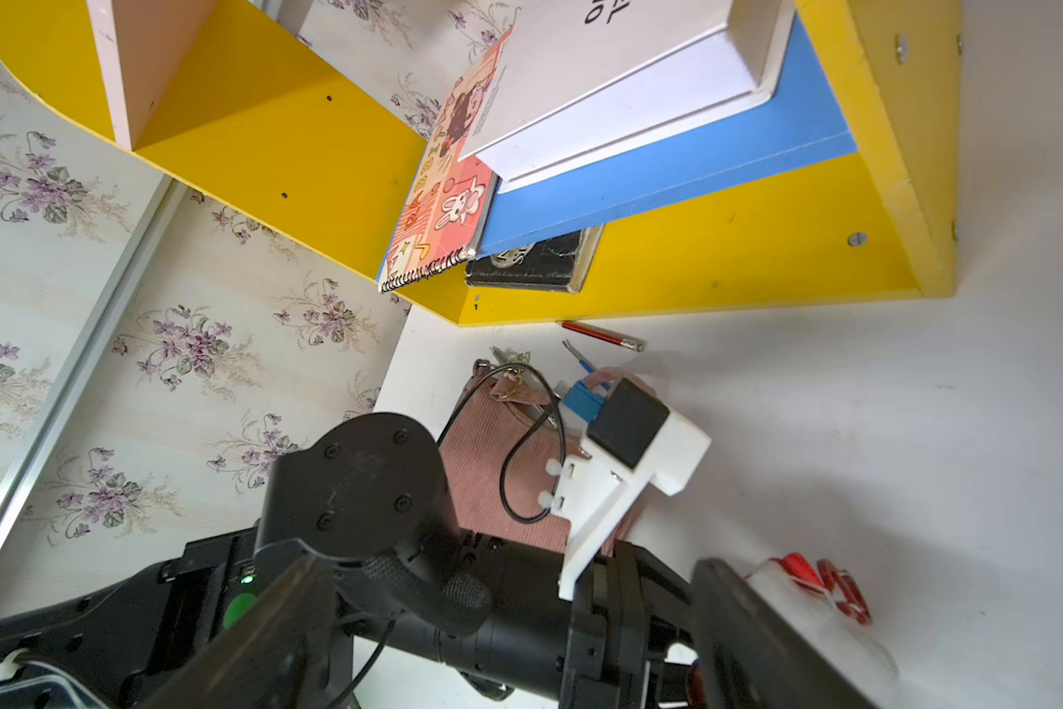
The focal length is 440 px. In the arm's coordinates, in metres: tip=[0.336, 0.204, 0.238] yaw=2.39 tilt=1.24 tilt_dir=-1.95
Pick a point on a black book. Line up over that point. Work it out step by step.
Black book: pixel (551, 265)
Going straight down, the gripper lands at: (789, 624)
Offset right in the image ≈ -0.144 m
Offset up in the image ≈ 0.316 m
Image right, in the arm's axes = (cos(yaw), sin(yaw)) = (cos(2.39), sin(2.39)) = (-0.731, 0.683)
Image up, in the arm's axes = (-sin(yaw), cos(yaw)) = (-0.683, -0.731)
Move = offset right * image right + offset up * image up = -0.144 * (-0.731, 0.683) + 0.316 * (-0.683, -0.731) = (-0.111, -0.329) m
Goal = tip + move = (0.336, 0.204) + (-0.111, -0.329) = (0.225, -0.125) m
Length of the move = sqrt((-0.111)^2 + (-0.329)^2) = 0.347 m
Lined up before moving (within 0.02 m)? 0.347 >= 0.02, so no
